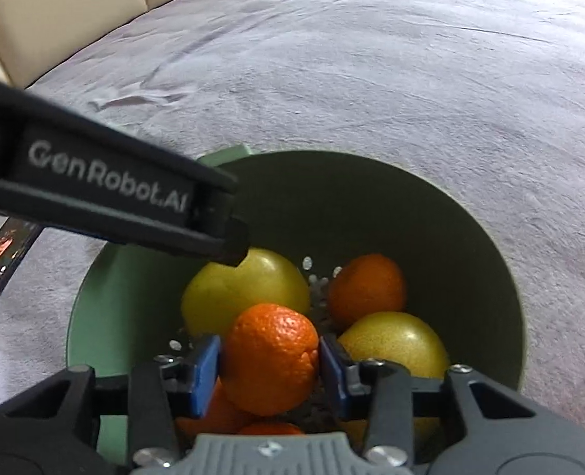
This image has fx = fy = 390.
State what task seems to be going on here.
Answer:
The gripper seems to be picking up a piece of fruit from a bowl or placing it there.
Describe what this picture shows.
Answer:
A black gripper is holding an orange fruit over a green bowl with holes in its base, which contains more orange and yellowish fruits and sits on a wrinkled grey cloth.
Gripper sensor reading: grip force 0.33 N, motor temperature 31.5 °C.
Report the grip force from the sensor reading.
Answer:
0.33 N
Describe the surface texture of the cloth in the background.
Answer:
The grey cloth looks soft and slightly wrinkled.
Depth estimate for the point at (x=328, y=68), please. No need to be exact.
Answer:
46 centimetres
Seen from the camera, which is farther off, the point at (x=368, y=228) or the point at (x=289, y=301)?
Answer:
the point at (x=368, y=228)
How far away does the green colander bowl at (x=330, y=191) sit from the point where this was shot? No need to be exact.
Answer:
22 centimetres
